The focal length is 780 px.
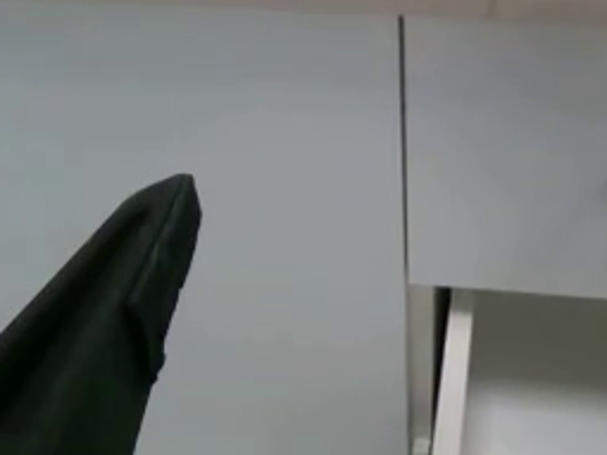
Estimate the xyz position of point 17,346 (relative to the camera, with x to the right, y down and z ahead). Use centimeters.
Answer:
(-3.2, 1.4, 9.5)

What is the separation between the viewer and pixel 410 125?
470 mm

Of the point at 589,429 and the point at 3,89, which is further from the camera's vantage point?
the point at 589,429

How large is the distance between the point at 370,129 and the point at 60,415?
404mm

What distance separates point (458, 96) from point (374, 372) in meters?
0.264

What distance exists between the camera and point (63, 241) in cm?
60.7

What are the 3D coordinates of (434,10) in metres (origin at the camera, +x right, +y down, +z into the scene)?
(0.068, -0.112, 0.401)

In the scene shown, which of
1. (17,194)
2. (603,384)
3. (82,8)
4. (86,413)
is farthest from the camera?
(603,384)

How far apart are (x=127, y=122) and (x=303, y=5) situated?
0.514ft

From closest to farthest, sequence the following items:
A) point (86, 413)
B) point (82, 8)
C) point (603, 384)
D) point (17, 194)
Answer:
point (86, 413), point (82, 8), point (17, 194), point (603, 384)

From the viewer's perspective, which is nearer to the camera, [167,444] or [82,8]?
[82,8]

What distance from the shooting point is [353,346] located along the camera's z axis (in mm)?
611

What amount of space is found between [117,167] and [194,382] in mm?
221

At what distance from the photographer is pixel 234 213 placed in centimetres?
54.7

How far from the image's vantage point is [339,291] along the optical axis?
575mm

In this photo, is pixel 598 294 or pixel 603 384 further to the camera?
pixel 603 384

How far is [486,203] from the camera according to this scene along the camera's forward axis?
49.5 centimetres

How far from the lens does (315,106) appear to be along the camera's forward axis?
0.477 m

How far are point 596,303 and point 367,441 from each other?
264 millimetres

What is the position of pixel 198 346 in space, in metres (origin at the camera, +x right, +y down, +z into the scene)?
(-0.081, 0.096, 0.651)

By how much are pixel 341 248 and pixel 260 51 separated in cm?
15.3

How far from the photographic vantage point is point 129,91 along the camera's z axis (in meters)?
0.502

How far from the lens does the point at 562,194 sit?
478 millimetres
